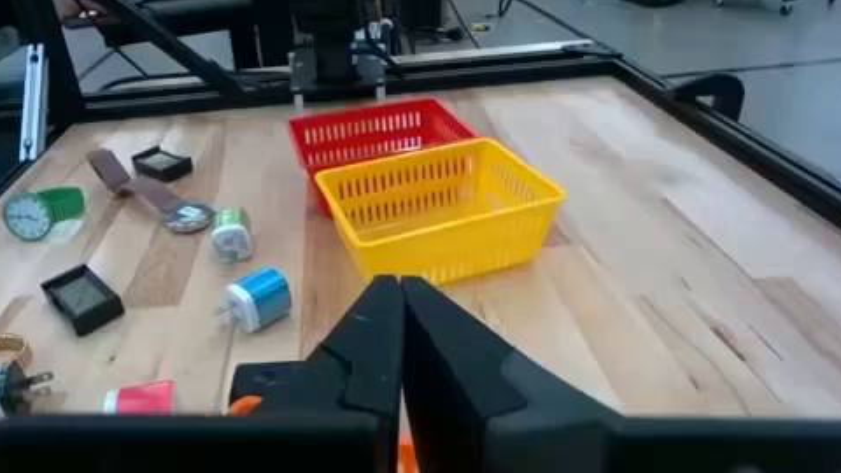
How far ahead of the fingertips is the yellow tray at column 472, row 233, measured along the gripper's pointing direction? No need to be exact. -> roughly 24 cm
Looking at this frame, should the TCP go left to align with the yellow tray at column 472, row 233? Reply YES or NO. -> NO
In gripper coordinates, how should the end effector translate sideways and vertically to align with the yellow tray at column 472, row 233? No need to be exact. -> right 7 cm, then down 9 cm
